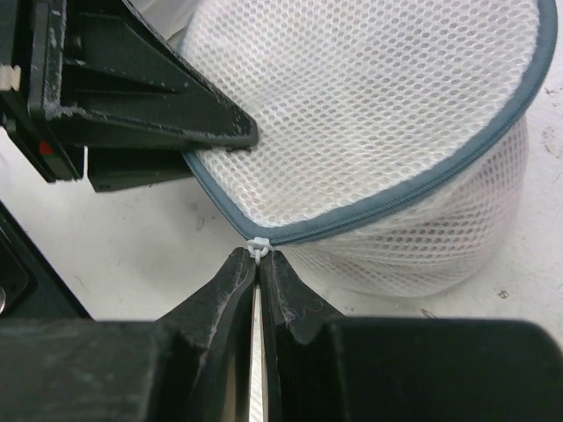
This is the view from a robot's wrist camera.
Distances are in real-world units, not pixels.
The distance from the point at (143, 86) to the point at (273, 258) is 0.090 m.
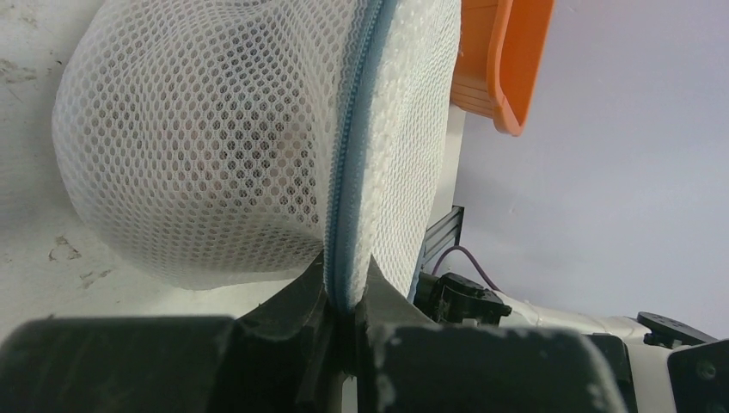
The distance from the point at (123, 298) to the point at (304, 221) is 0.145 m.
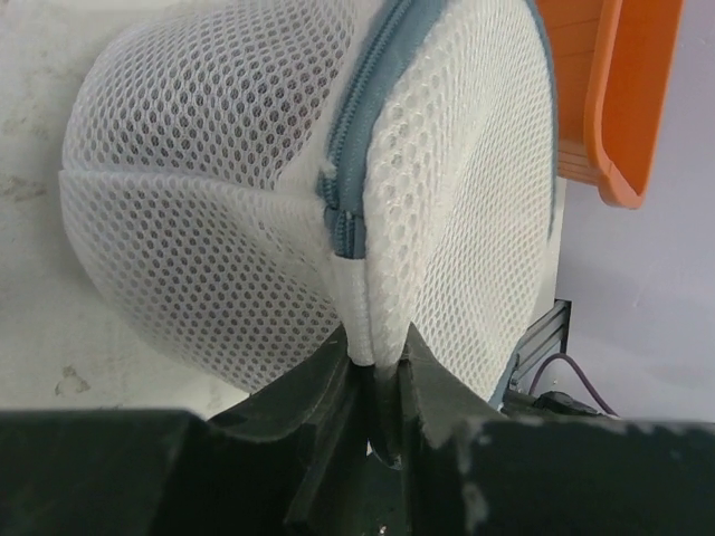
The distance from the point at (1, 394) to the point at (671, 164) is 0.728 m.
